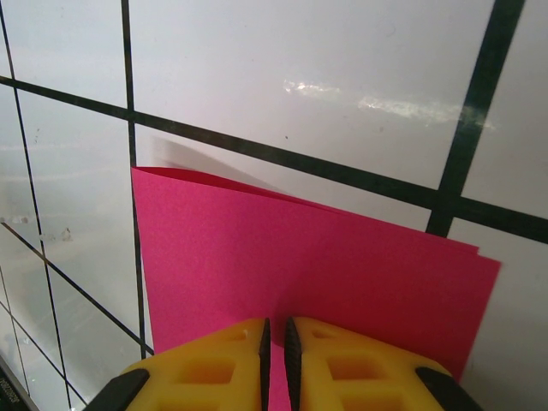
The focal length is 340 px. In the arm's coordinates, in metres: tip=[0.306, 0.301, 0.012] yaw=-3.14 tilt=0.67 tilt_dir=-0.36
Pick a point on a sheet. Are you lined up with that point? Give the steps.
Sheet: at (291, 265)
Where the gripper would land if lowered vertically: (282, 332)
Error right in the image ≈ 0.004 m
Error up in the image ≈ 0.021 m
Image right, in the arm's axes = (cos(yaw), sin(yaw)) = (cos(-3.14), sin(-3.14)) = (-1.000, -0.002)
Image up, in the arm's axes = (-sin(yaw), cos(yaw)) = (0.002, -1.000)
Move = error right · image right + error up · image up = 0.004 · (-1.000, -0.002) + 0.021 · (0.002, -1.000) = (-0.004, -0.021) m
New position = tip + move = (0.306, 0.301) + (-0.004, -0.021) = (0.302, 0.280) m
Length of the move = √((-0.004)² + (-0.021)²) = 0.021 m
Lined up (within 0.02 m)? 0.021 ≥ 0.02, so no
